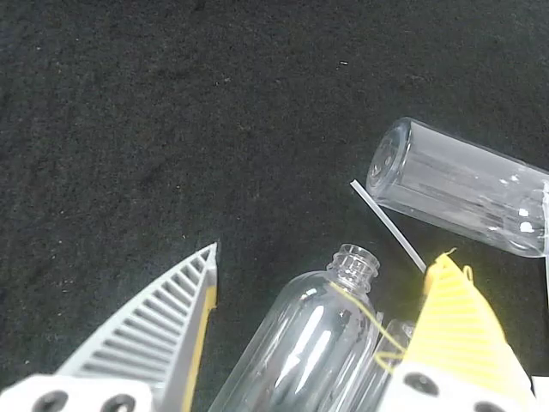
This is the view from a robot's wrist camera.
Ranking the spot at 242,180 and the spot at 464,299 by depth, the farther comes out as the spot at 242,180.
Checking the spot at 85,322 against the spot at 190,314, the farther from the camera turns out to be the spot at 85,322.
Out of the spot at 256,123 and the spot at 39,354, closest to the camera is the spot at 39,354.
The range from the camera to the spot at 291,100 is 21.1 cm.
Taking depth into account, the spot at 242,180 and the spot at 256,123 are 3.3 cm apart.
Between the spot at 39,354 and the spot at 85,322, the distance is 2.0 cm.
